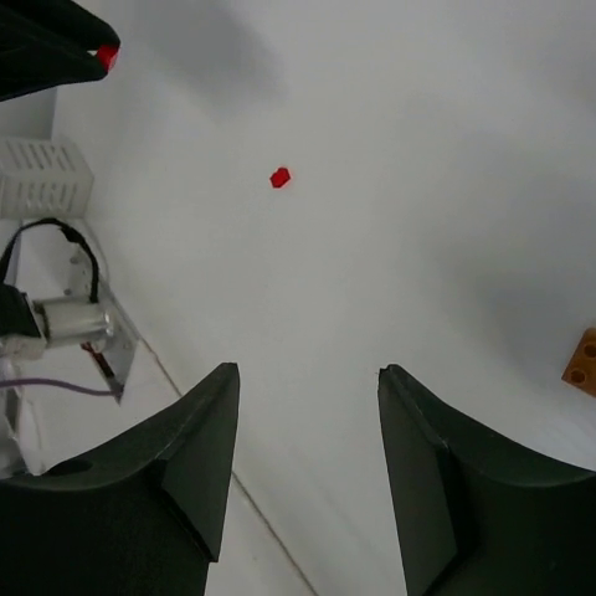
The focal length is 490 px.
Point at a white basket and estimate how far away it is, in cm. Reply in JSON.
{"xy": [32, 179], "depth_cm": 59.9}
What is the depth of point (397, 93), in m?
0.32
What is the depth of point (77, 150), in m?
0.67
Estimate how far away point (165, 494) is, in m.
0.07
